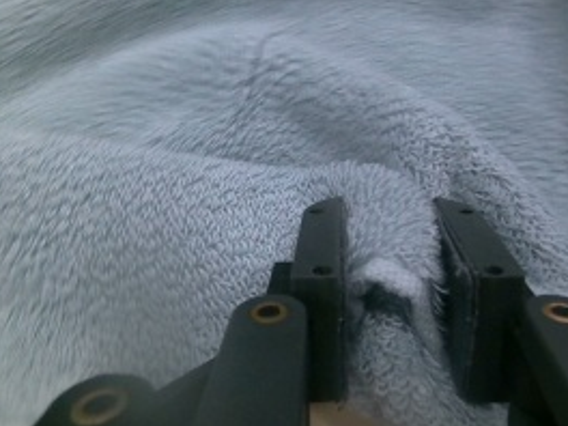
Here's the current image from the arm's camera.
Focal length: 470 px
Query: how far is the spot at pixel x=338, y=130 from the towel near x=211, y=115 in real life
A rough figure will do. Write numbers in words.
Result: thirty-five millimetres
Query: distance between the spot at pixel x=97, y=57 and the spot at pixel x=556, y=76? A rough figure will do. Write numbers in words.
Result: one hundred thirty-four millimetres
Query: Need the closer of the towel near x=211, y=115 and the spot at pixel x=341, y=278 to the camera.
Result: the spot at pixel x=341, y=278
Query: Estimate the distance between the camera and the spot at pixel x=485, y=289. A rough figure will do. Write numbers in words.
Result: seventy millimetres
